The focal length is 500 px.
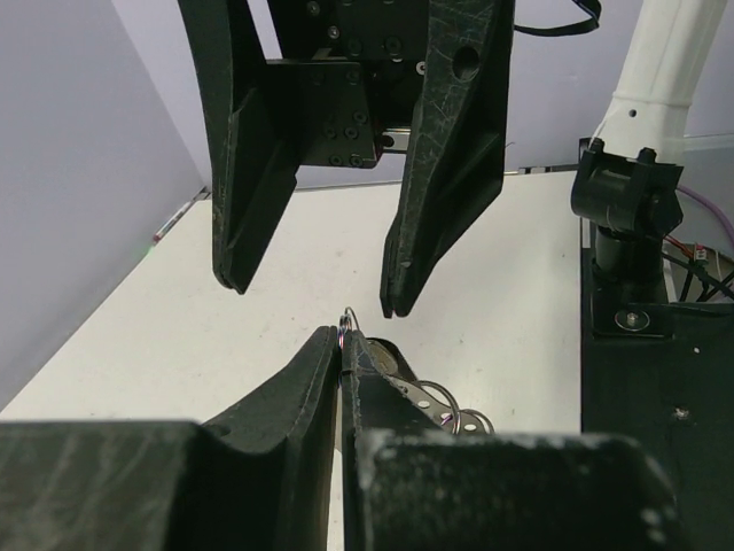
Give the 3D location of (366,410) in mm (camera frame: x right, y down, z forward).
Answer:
(0, 23, 84)

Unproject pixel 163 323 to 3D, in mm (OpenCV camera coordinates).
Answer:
(-292, 68, 704)

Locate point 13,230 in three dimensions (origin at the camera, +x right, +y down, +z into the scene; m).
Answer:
(-0.510, -0.065, 0.700)

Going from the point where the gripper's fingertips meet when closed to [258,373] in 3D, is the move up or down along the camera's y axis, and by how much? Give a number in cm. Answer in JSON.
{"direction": "down", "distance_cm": 9.6}

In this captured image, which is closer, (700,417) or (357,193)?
(700,417)

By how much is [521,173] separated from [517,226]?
0.173 meters

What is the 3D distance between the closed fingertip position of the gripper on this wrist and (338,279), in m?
0.530

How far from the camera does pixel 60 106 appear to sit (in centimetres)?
76.3

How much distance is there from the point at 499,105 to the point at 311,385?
12.2 centimetres

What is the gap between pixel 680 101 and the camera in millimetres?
416

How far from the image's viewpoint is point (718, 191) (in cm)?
61.4

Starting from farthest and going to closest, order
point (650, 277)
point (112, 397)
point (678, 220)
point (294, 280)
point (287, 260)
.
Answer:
1. point (287, 260)
2. point (294, 280)
3. point (112, 397)
4. point (650, 277)
5. point (678, 220)

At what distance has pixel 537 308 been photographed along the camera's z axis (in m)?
0.545

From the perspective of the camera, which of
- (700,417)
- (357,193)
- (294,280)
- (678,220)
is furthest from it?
(357,193)

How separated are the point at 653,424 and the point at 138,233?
2.798 feet

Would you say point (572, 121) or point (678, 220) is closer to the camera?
point (678, 220)

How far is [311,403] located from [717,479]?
0.405 meters

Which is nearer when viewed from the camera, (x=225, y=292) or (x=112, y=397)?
(x=112, y=397)

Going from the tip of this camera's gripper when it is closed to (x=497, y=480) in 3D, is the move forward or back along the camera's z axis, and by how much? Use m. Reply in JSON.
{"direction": "back", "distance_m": 0.118}

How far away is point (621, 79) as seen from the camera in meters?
0.436

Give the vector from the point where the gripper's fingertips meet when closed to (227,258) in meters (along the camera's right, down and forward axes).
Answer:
(-0.042, -0.025, 0.027)

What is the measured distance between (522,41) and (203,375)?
0.624 meters

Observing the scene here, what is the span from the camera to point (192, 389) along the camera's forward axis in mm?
584

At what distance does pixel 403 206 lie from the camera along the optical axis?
15.6 cm

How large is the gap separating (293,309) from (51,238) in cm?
41.7

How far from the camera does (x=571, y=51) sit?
693 millimetres

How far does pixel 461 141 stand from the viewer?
0.167 m
